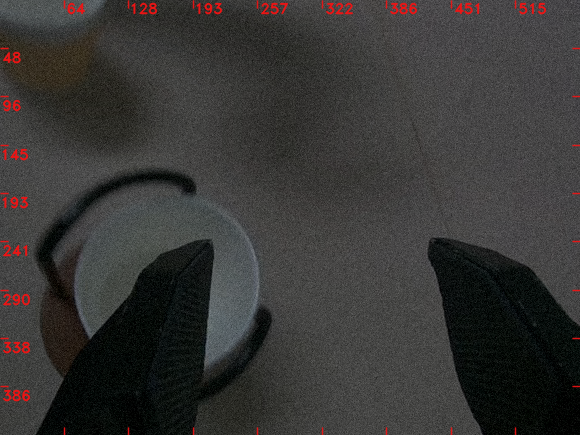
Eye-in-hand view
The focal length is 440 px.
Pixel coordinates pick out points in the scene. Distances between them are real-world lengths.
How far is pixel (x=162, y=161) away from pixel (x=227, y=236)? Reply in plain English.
Taking depth into account, pixel (x=162, y=161) and pixel (x=227, y=236) are 12.1 cm apart.
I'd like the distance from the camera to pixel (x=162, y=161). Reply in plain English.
Pixel (x=162, y=161) is at a depth of 30.4 cm.
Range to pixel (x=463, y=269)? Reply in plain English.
From the lens, pixel (x=463, y=269) is about 8.7 cm away.
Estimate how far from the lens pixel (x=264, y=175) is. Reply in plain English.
Pixel (x=264, y=175) appears at a camera distance of 33.5 cm.
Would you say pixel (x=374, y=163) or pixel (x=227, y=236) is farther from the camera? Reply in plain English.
In this photo, of pixel (x=374, y=163) and pixel (x=227, y=236), the more distant one is pixel (x=374, y=163).
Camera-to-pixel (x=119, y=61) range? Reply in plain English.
From the viewpoint of this photo, pixel (x=119, y=61) is 31.1 cm away.
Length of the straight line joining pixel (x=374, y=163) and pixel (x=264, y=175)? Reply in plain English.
The distance separating pixel (x=374, y=163) and pixel (x=264, y=175) is roughly 10.8 cm.
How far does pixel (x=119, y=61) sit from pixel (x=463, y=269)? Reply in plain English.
Between pixel (x=463, y=269) and pixel (x=119, y=61), the distance is 30.0 cm.
